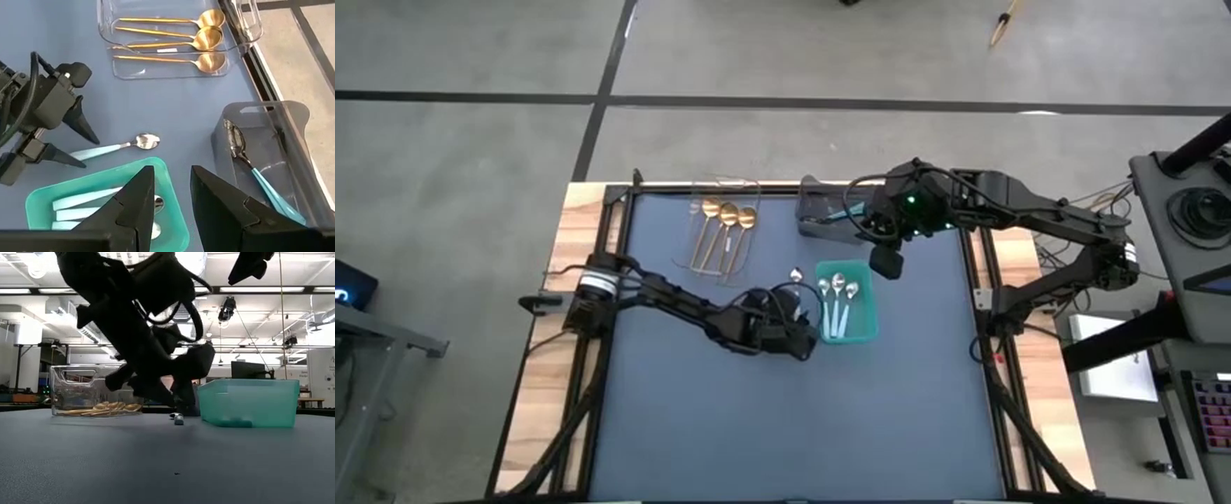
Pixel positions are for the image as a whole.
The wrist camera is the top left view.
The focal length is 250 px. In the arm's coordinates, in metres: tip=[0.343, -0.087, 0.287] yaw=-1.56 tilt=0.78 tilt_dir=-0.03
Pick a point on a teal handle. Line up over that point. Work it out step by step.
Teal handle: at (270, 191)
Spot straight below the gripper: (151, 226)
Offset right in the picture ≈ 0.184 m
Offset up in the picture ≈ 0.052 m
Picture right, in the arm's axes = (cos(yaw), sin(yaw)) = (cos(-1.56), sin(-1.56)) = (0.011, -1.000)
Picture up, in the arm's axes = (-sin(yaw), cos(yaw)) = (1.000, 0.011)
Move = offset right × picture right + offset up × picture up = 0.184 × (0.011, -1.000) + 0.052 × (1.000, 0.011) = (0.054, -0.183) m
New position = tip + move = (0.343, -0.087) + (0.054, -0.183) = (0.397, -0.270) m
Distance to move = √(0.054² + (-0.183)²) = 0.191 m
Lined up already (within 0.02 m)? 0.191 ≥ 0.02, so no
